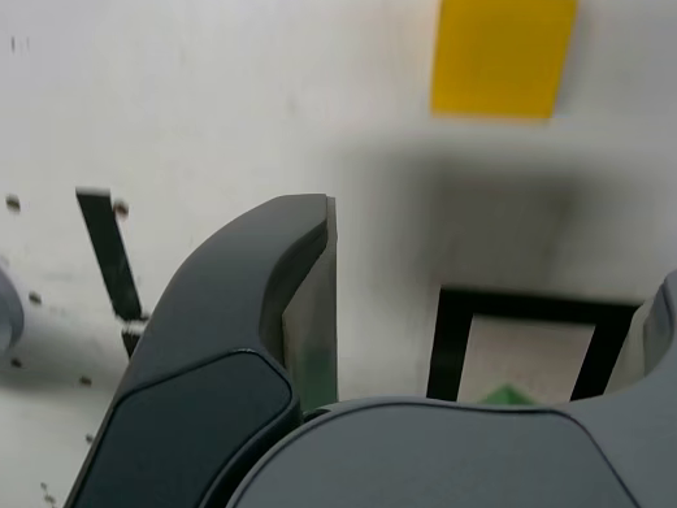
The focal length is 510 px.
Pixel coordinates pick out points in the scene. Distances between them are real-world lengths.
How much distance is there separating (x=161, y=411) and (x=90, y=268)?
0.247m

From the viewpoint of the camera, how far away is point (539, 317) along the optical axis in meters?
0.262

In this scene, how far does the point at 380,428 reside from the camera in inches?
2.46

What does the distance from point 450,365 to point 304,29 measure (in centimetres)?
19.1

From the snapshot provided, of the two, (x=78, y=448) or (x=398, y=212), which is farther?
(x=78, y=448)

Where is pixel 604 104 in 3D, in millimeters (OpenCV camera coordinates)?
(105, -59, 204)

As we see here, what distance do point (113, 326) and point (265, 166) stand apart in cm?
15.3

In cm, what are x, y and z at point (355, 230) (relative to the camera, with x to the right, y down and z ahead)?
(0.8, -1.1, 24.9)

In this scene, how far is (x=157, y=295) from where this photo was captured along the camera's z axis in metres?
0.289

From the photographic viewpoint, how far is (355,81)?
21.2 cm

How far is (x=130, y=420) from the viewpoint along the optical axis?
0.222ft

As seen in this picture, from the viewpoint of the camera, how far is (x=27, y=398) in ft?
1.178

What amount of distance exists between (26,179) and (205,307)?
9.01 inches

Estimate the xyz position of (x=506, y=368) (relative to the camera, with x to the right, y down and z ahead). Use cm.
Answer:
(9.3, 6.4, 28.3)

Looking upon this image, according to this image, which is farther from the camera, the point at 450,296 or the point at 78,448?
the point at 78,448

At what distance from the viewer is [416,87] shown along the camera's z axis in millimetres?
210

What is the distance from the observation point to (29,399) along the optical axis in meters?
0.360

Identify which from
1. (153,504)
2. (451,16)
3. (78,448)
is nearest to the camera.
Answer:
(153,504)

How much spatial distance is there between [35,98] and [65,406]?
23.0 centimetres

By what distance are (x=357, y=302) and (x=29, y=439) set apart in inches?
12.12

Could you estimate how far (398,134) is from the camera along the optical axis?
8.71 inches

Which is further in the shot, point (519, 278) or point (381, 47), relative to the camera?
point (519, 278)

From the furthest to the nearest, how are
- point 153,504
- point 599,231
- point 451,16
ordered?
point 599,231 → point 451,16 → point 153,504
